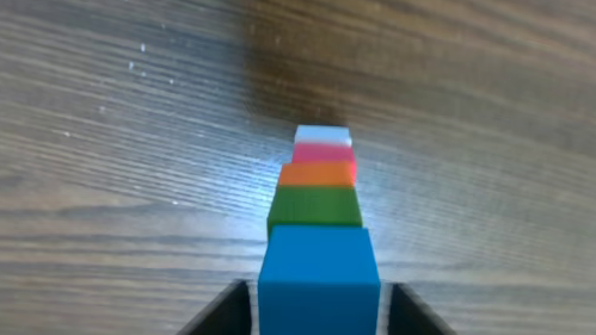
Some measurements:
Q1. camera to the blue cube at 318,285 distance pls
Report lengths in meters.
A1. 0.082m

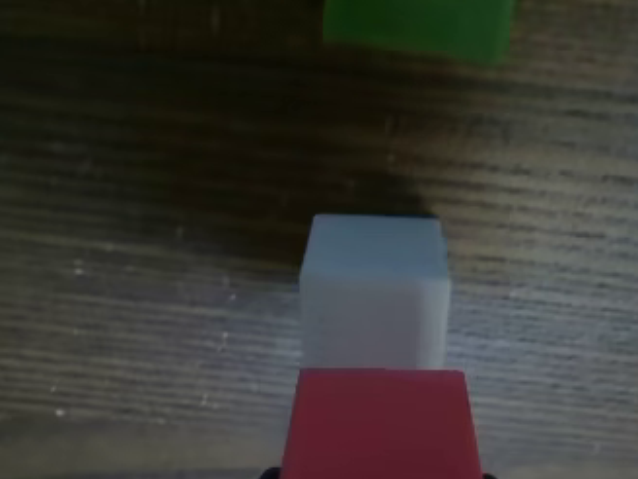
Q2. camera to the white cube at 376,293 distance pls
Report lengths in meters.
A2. 0.105m

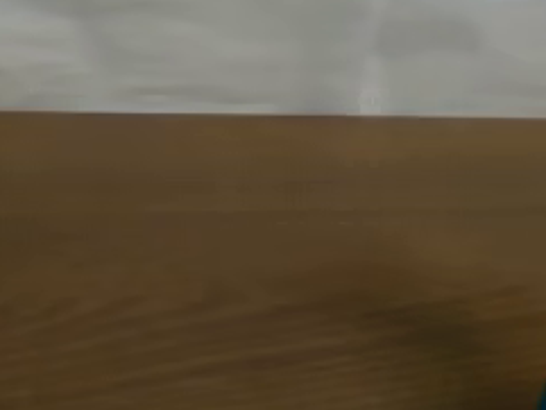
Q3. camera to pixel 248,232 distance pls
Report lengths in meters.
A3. 0.485m

